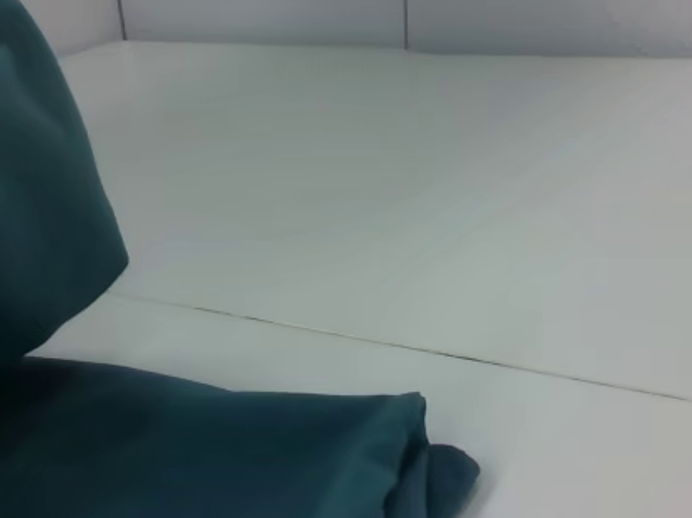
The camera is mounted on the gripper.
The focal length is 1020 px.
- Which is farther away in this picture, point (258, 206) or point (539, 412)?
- point (258, 206)
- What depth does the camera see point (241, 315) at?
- approx. 0.531 m
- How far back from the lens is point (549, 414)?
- approx. 0.423 m
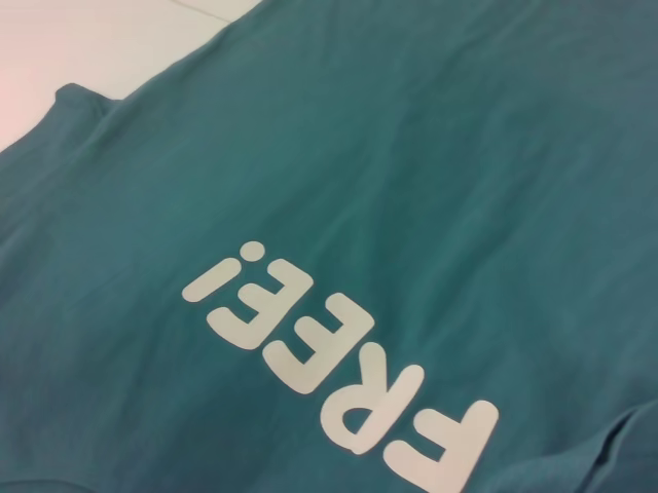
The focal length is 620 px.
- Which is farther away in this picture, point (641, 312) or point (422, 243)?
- point (422, 243)
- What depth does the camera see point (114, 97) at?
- approx. 0.471 m
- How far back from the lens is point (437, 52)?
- approx. 0.442 m
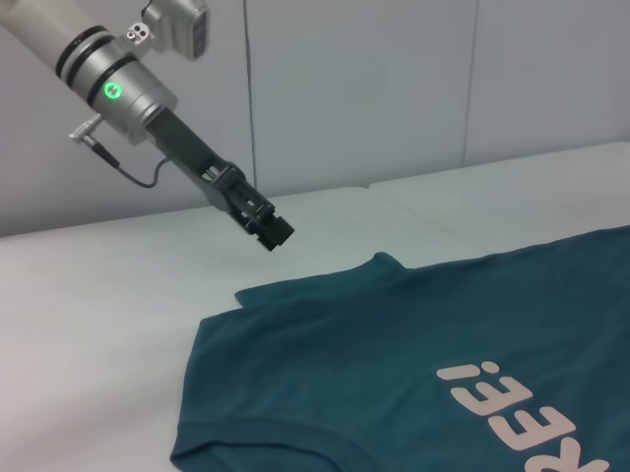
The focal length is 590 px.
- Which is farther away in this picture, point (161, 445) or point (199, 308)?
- point (199, 308)
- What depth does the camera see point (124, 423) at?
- approx. 0.429 m
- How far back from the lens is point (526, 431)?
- approx. 0.405 m
